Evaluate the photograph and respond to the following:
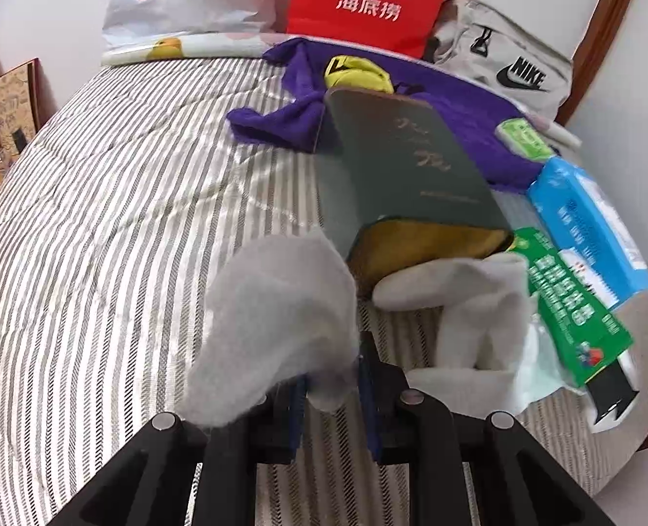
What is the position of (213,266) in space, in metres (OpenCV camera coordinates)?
(-0.057, 0.002, 0.148)

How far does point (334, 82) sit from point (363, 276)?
0.210 metres

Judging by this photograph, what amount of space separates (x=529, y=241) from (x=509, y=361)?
11.3 centimetres

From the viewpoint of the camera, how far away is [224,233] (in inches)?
6.37

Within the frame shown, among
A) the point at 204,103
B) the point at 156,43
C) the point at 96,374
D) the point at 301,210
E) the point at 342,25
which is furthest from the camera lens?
the point at 342,25

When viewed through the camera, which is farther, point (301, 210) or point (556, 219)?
point (556, 219)

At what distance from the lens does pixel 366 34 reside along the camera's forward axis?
359mm

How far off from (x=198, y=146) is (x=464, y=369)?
0.226 meters

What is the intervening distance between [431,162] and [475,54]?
435 millimetres

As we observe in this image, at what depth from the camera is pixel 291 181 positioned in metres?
0.196

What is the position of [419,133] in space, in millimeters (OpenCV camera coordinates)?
(51, -70, 144)

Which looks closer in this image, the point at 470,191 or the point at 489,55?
the point at 470,191

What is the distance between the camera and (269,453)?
6.3cm

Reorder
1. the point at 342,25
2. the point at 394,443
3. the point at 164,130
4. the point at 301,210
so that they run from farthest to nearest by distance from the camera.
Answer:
the point at 342,25 → the point at 164,130 → the point at 301,210 → the point at 394,443

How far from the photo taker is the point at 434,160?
130 mm

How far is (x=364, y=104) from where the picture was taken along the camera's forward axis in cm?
15.2

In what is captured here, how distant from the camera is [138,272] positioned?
0.447 feet

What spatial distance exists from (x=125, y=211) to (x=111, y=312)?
0.069 meters

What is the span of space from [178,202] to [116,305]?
0.075 meters

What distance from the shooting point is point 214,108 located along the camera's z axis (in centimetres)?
23.4

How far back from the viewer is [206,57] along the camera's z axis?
30.7 centimetres

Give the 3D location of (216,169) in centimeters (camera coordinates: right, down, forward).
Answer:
(-7.4, -6.4, 19.0)

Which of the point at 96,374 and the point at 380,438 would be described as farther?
the point at 96,374
